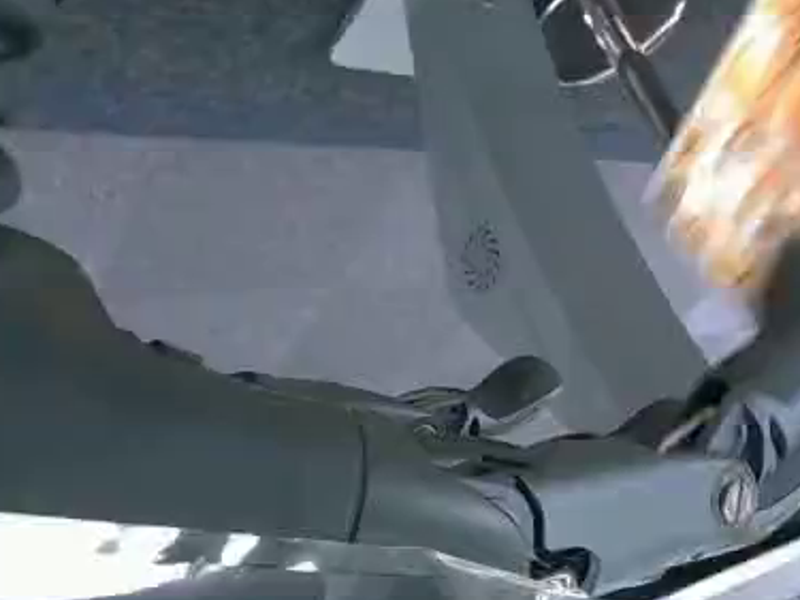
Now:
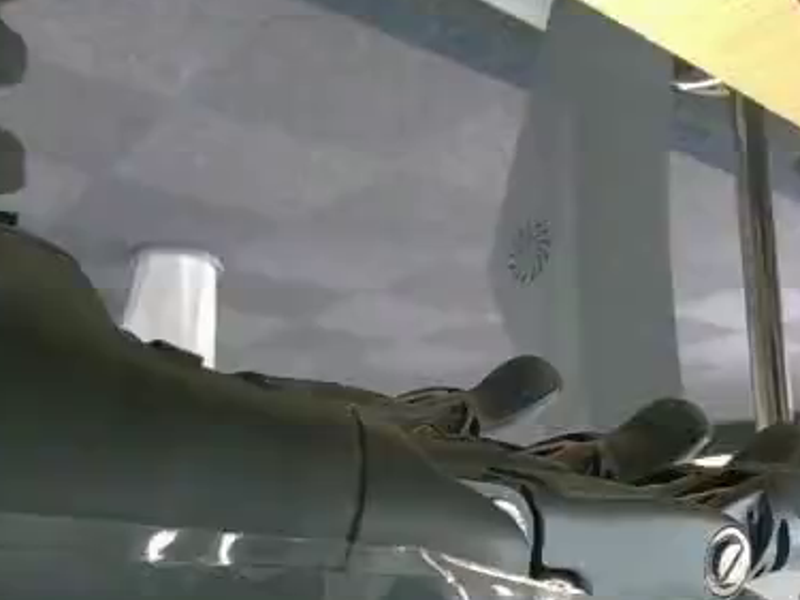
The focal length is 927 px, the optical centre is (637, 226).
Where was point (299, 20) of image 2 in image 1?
[180, 162]
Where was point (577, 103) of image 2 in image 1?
[467, 102]
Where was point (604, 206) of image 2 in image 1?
[533, 185]
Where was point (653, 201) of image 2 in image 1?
[580, 168]
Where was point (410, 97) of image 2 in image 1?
[321, 204]
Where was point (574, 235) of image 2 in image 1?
[515, 219]
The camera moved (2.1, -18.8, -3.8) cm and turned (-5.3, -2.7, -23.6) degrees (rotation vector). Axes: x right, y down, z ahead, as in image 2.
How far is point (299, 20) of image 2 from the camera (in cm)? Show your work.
Same point in image 1: (180, 162)
Lens distortion: small
With the camera's turn undone = (180, 162) rotated by (5.3, 2.7, 23.6) degrees = (304, -90)
Disparity in y = -90 - 20 = -110 px
Pixels from centre = -90 - 226 = -316 px
Depth = (focal length × move down - pixels from centre × move ahead) / disparity = (927 × (-18.8) - (-316) × (-3.8)) / (-110) = (-17427.6 - 1200.8) / (-110) = -18628.4 / (-110) = 169.3 cm
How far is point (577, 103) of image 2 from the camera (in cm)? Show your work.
Same point in image 1: (467, 102)
Lens distortion: small
With the camera's turn undone = (467, 102) rotated by (5.3, 2.7, 23.6) degrees = (590, -33)
Disparity in y = -33 - 103 = -136 px
Pixels from centre = -33 - 226 = -259 px
Depth = (focal length × move down - pixels from centre × move ahead) / disparity = (927 × (-18.8) - (-259) × (-3.8)) / (-136) = (-17427.6 - 984.2) / (-136) = -18411.8 / (-136) = 135.4 cm
